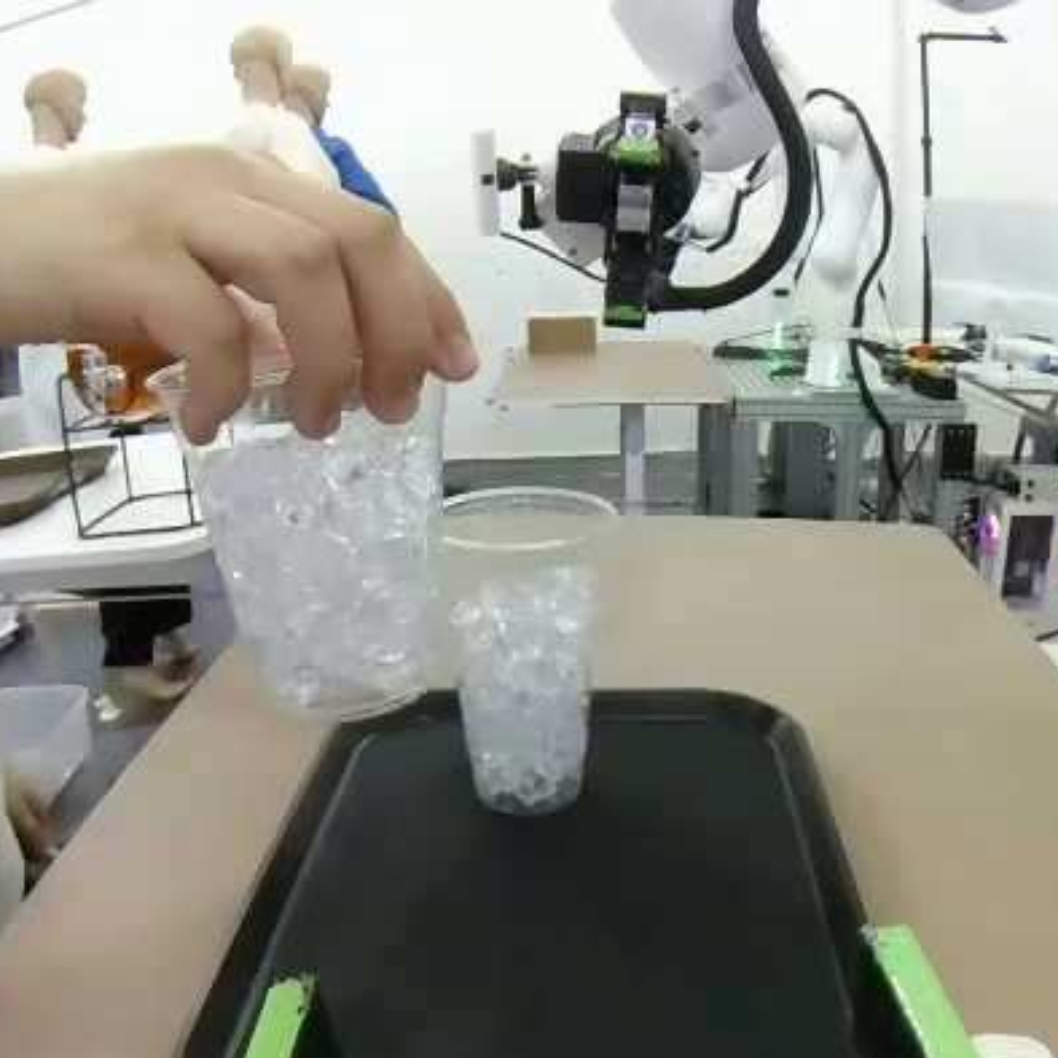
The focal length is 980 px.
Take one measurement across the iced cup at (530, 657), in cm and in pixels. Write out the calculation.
Physical size ≈ 16.1 cm
Edge pixels: (530, 490), (530, 814)
Size in the image = 814 − 490 = 324 px
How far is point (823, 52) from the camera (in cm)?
334.2
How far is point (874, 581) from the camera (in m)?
0.77
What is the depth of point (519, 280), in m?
3.87
